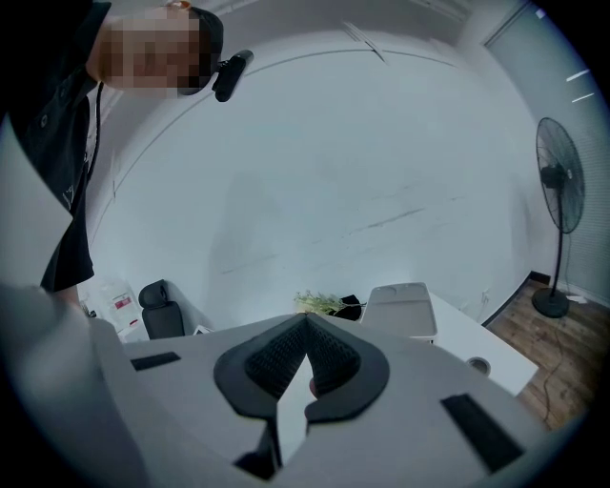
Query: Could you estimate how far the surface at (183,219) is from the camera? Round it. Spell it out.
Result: Sixty-six centimetres.
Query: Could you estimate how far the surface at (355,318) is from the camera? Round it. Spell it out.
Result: Fifty centimetres.
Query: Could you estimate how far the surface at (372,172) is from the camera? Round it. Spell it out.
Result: Fifty-seven centimetres.
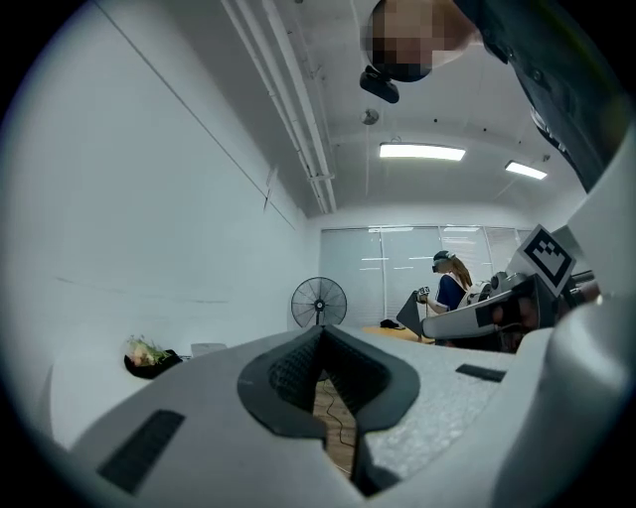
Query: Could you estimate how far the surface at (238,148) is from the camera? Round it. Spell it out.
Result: One hundred nine centimetres.
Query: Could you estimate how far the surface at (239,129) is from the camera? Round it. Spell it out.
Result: One hundred five centimetres.
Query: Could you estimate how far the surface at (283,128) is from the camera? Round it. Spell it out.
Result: One hundred ninety-three centimetres.
